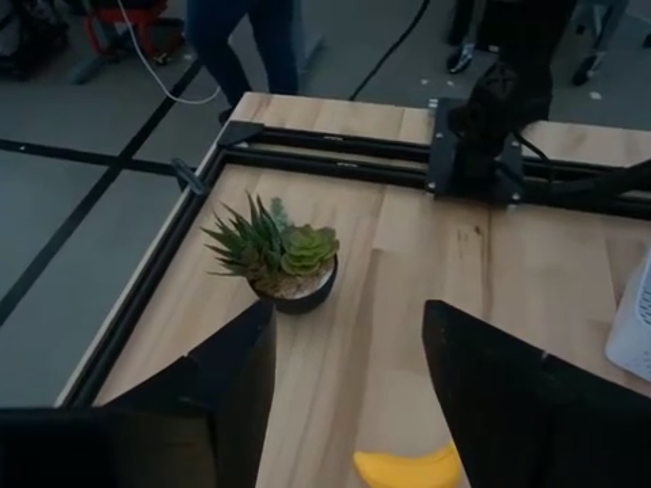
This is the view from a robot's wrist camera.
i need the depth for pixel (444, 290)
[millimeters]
517
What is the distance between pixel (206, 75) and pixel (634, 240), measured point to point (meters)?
2.423
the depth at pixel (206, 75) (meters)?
2.499
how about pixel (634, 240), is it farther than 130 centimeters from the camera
no
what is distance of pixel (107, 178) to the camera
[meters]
1.979
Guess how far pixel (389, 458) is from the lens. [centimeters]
38.5
